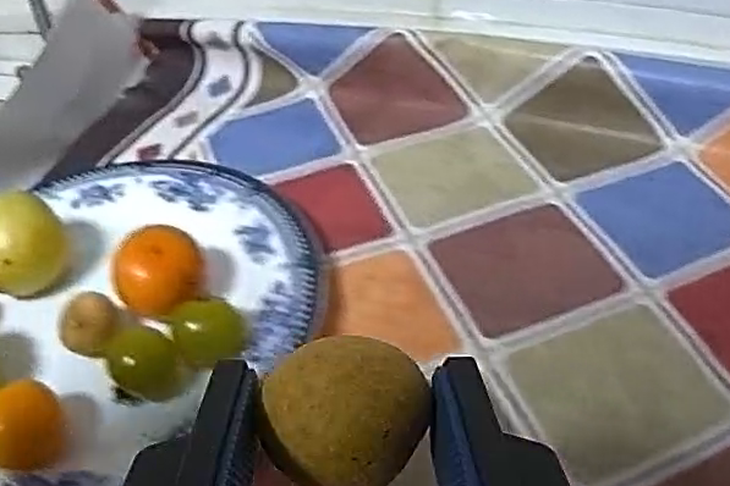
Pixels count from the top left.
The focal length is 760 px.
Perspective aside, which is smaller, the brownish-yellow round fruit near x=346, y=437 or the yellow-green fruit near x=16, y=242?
brownish-yellow round fruit
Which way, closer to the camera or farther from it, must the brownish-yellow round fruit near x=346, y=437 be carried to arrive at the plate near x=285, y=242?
farther
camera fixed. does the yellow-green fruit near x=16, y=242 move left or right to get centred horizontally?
right
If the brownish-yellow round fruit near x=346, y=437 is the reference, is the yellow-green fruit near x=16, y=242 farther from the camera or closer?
farther
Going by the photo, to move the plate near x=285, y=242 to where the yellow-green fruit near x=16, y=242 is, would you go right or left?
left
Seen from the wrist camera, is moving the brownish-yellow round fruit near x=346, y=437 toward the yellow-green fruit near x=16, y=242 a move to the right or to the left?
left
